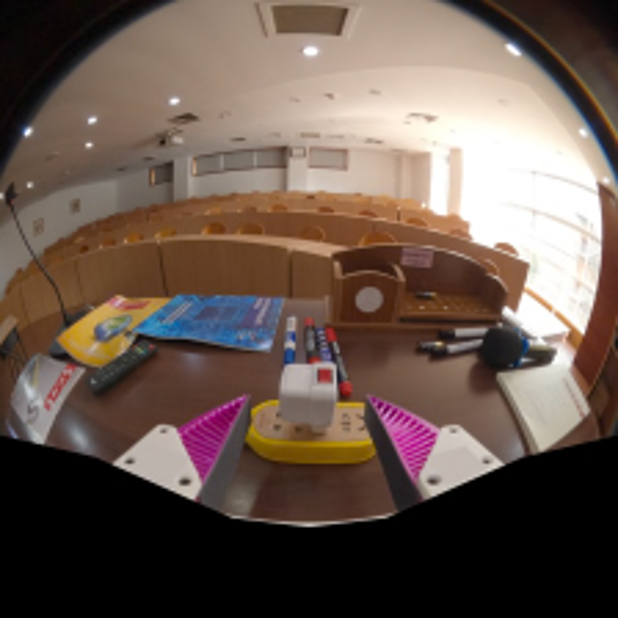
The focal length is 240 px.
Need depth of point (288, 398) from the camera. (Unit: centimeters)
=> 18 centimeters
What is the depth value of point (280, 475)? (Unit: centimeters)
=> 19 centimeters
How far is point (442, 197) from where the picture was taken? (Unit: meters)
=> 5.11 meters
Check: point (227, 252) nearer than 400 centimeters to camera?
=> yes
